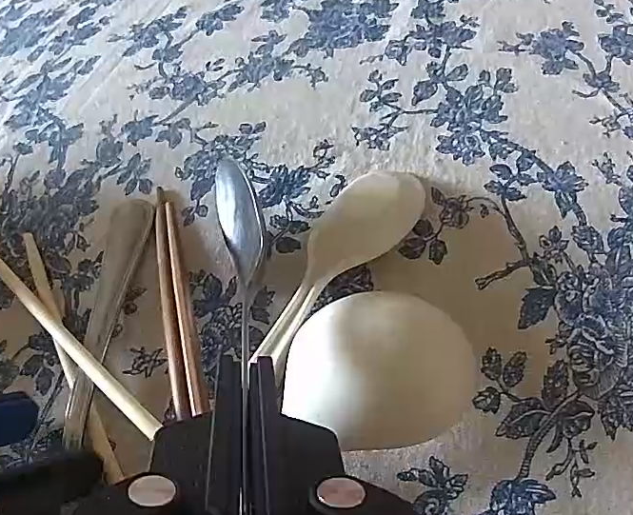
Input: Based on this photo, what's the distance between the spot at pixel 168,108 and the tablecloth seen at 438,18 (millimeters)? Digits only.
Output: 152
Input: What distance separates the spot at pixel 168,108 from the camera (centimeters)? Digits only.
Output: 27.4
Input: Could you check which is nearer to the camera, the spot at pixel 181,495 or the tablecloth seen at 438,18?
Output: spot at pixel 181,495
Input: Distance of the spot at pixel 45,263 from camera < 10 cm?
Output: No.
